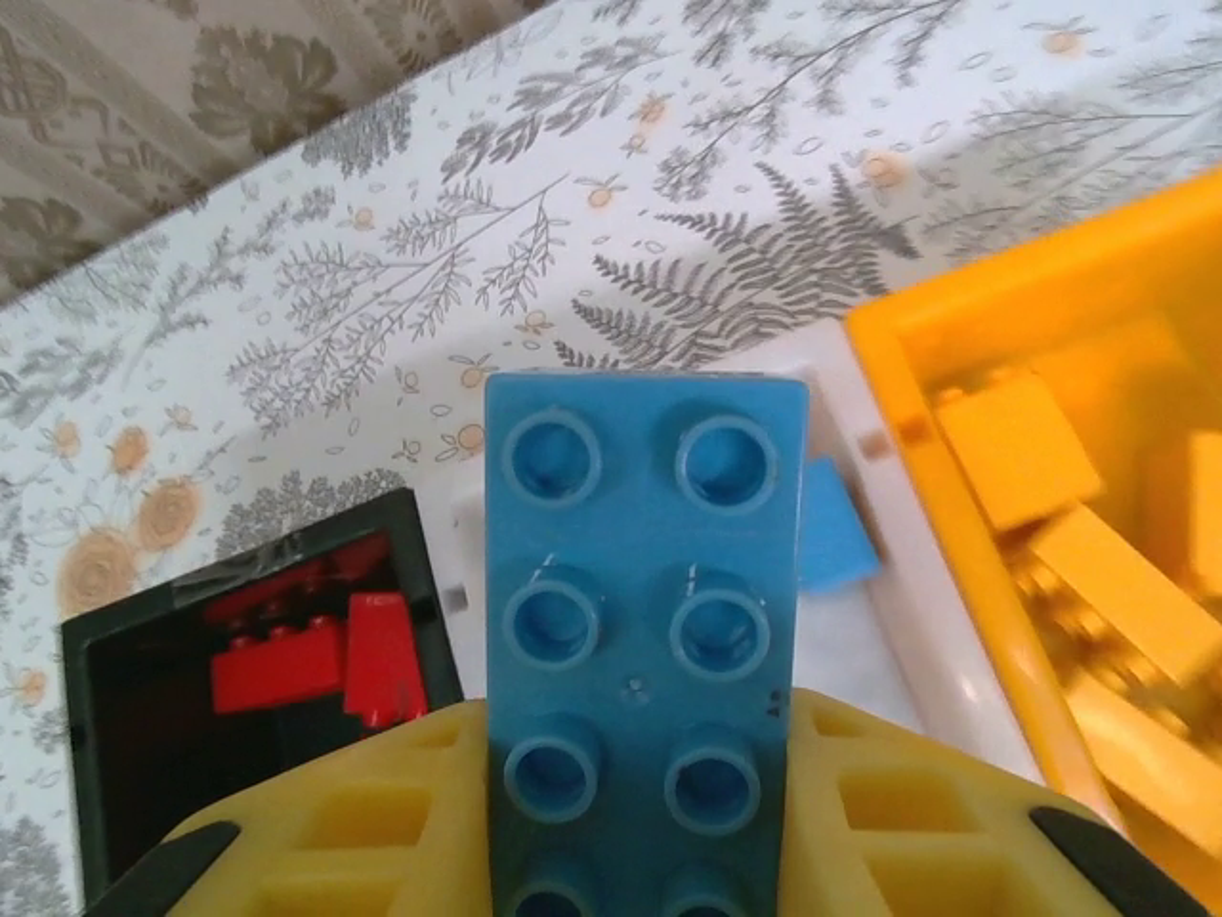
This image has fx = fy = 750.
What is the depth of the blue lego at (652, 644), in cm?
7.6
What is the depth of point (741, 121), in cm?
29.2
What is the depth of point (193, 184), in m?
0.35
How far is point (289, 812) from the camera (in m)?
0.07
